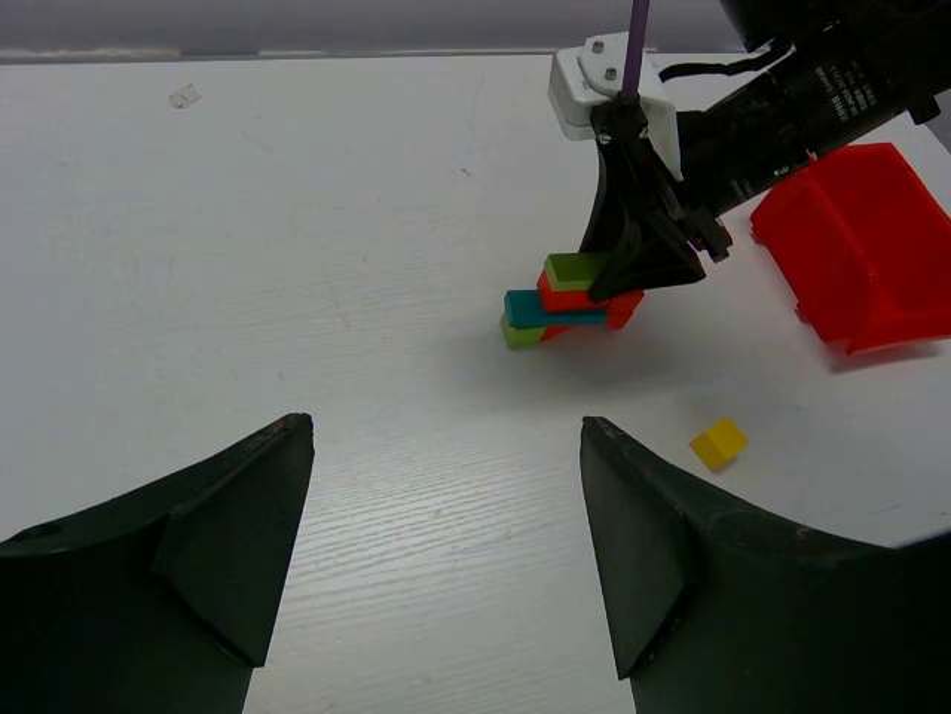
If the yellow cube at 721,442 had been mistakenly moved to exactly where the teal block at 526,313 is, which way would it need to go back in the image, right or left? Return JSON.
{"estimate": "right"}

Picture this frame reflected across its vertical center line. On which side of the yellow cube at 721,442, right or left, does the teal block at 526,313 land? Return JSON.
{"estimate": "right"}

